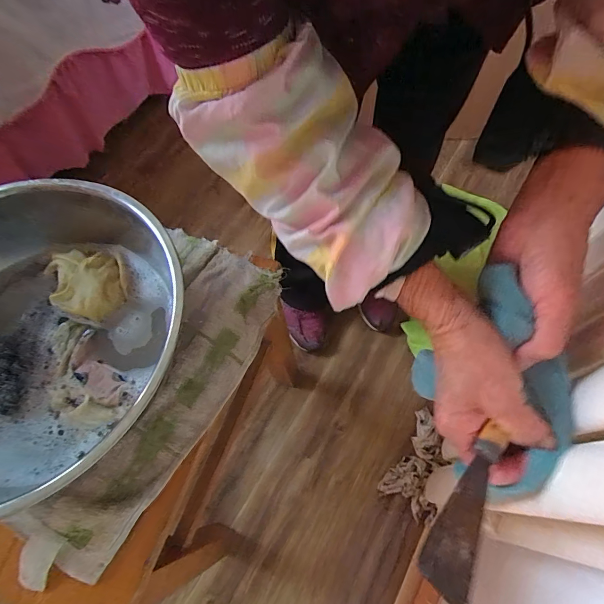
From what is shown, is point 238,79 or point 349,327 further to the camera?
point 349,327

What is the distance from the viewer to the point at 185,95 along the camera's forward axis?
8.81 inches

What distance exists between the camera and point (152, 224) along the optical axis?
0.35m

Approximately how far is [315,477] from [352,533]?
12.0 cm

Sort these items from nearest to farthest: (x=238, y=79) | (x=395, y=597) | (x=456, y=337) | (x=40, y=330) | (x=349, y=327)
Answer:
(x=238, y=79) → (x=456, y=337) → (x=40, y=330) → (x=395, y=597) → (x=349, y=327)

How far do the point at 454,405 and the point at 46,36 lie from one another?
1206 millimetres

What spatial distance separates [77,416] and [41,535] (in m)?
0.10

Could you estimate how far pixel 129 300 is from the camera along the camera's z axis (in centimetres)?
40.5

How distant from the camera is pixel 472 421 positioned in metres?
0.25

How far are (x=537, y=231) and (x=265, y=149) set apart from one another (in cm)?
18.9

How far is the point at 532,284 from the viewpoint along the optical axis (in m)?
0.26

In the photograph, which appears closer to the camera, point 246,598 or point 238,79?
point 238,79

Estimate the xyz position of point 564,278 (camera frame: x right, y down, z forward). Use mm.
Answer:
(170, -15, 243)

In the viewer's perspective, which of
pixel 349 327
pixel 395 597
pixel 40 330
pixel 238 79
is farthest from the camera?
pixel 349 327

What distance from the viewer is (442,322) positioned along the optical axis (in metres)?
0.26

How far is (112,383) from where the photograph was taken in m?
0.36

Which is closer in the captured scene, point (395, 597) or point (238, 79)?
point (238, 79)

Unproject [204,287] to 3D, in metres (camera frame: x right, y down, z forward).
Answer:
(-0.114, -0.017, 0.436)

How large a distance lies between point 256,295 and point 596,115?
12.75 inches

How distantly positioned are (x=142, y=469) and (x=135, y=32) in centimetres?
109.7

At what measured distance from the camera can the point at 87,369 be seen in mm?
373

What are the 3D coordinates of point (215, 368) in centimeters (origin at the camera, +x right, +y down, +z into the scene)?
(-9.2, 7.0, 39.9)

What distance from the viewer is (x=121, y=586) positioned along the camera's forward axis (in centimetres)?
31.8
